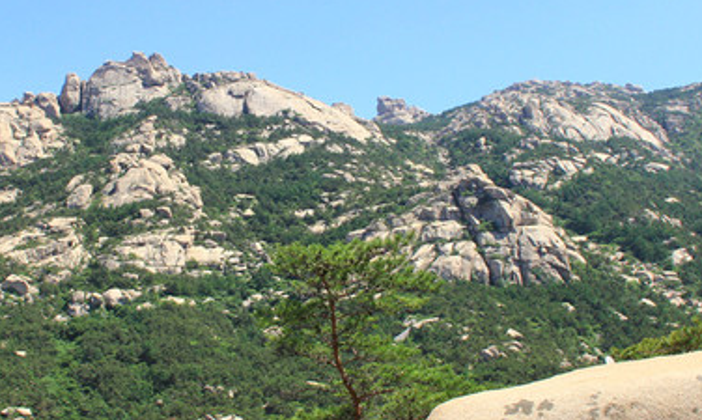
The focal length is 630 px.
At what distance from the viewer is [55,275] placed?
229 feet

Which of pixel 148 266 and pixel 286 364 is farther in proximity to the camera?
pixel 148 266

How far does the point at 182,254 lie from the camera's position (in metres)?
77.1

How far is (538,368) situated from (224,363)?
27.0m

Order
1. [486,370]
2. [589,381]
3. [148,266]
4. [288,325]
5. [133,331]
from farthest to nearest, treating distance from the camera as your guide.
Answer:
[148,266]
[133,331]
[486,370]
[288,325]
[589,381]

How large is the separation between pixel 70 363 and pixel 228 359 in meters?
15.0

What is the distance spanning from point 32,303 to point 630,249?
229 feet

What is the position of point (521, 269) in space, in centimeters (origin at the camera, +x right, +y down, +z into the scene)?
(1781, 645, 7094)

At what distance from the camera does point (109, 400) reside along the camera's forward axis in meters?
52.2

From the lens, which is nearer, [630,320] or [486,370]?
[486,370]

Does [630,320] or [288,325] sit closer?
[288,325]

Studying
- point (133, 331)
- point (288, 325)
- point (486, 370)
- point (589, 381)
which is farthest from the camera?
point (133, 331)

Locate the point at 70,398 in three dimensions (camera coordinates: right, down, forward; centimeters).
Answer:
(-2414, 1623, 5145)

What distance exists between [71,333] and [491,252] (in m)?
45.4

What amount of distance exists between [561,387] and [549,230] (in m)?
70.0

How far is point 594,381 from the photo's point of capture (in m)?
7.00

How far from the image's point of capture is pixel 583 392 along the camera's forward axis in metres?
6.75

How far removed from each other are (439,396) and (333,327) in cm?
261

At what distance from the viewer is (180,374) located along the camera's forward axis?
55497 mm

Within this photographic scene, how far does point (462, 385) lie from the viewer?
47.5 feet

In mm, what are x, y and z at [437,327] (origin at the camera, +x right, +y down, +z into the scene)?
(7580, 10748, 59218)

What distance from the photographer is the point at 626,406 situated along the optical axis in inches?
252

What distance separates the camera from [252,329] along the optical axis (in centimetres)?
6715
